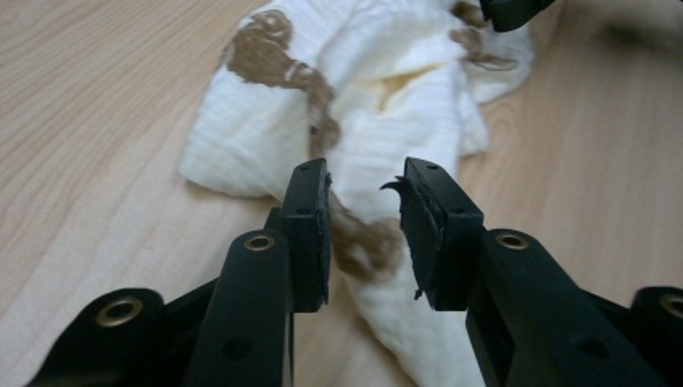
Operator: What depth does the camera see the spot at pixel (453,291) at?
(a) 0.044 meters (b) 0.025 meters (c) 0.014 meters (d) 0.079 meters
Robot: d
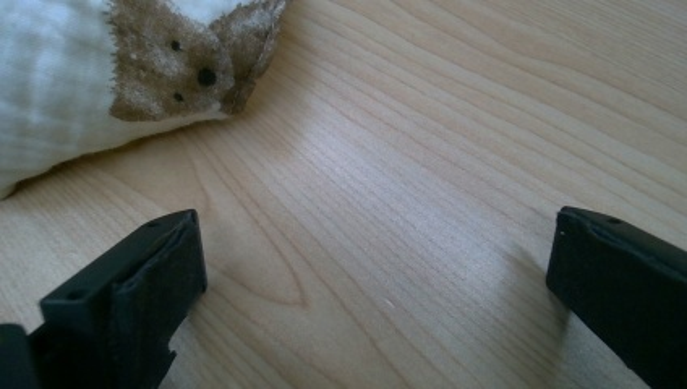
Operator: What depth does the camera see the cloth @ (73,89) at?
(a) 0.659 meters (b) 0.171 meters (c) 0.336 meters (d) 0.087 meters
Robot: d
